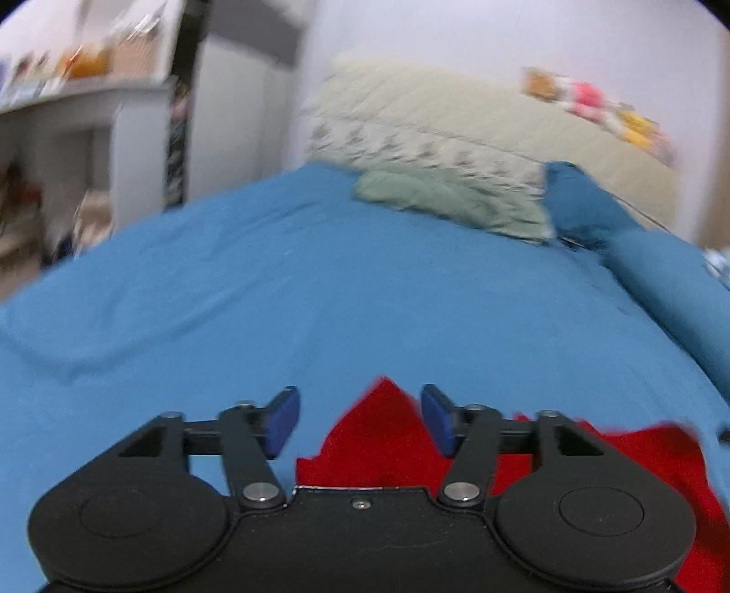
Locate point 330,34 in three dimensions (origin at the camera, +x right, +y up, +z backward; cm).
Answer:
(-14.7, 130.5, -115.4)

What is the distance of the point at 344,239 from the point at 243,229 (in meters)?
0.189

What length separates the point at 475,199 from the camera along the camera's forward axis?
0.952m

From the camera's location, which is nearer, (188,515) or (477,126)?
(188,515)

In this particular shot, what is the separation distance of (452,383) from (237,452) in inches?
11.25

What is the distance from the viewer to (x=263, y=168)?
130.6cm

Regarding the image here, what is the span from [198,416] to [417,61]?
1527 millimetres

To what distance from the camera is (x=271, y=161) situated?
1349 millimetres

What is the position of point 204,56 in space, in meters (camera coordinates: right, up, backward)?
(-0.457, 0.752, -0.681)

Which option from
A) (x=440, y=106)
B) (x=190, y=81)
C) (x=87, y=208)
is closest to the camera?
(x=87, y=208)

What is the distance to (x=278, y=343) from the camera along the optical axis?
331 millimetres

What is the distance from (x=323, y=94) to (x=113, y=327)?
1.345 metres

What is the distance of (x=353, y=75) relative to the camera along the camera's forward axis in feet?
3.810

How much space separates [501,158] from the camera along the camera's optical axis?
1.167 meters

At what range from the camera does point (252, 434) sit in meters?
0.086

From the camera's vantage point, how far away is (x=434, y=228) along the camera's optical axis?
842 mm

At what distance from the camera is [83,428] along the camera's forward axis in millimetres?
182

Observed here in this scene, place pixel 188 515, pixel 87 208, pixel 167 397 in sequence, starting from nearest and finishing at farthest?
pixel 188 515
pixel 167 397
pixel 87 208

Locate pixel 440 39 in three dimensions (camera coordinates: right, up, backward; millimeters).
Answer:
(343, 1200, -1071)

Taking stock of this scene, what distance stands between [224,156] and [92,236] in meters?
0.569

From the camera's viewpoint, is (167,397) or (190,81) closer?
(167,397)

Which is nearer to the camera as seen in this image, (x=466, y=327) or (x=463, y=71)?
(x=466, y=327)

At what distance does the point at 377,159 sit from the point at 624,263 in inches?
39.61
